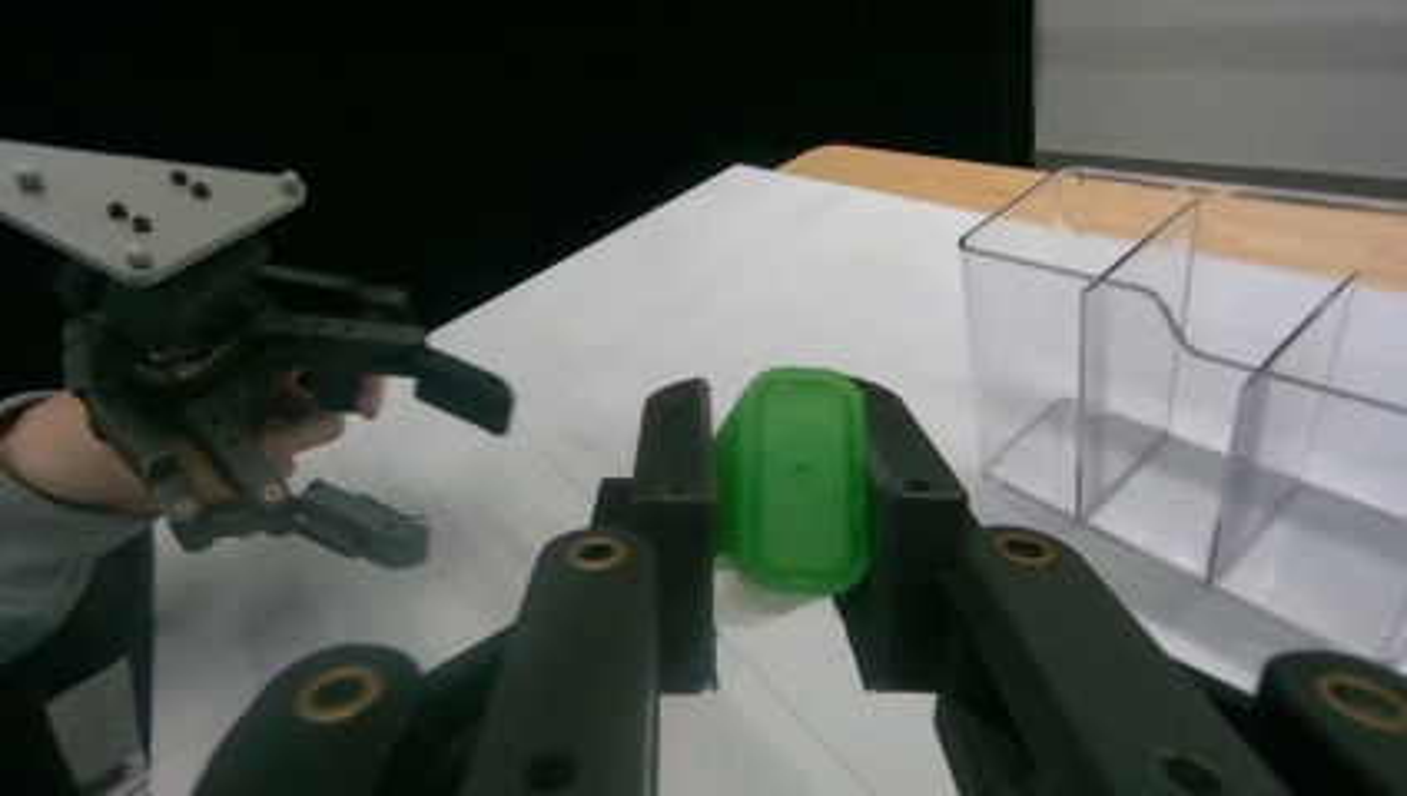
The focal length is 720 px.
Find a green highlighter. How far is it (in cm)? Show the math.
Pixel: (794, 505)
Endpoints: (793, 369), (793, 595)
Span in the image = 595 - 369 = 226 px
Actual span: about 2.7 cm
Distance from the camera = focal length * actual span / span in the image = 720 * 2.7 / 226 = 8.6 cm
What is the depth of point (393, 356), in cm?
27.6
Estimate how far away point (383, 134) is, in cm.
90.6
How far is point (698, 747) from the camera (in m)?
0.23
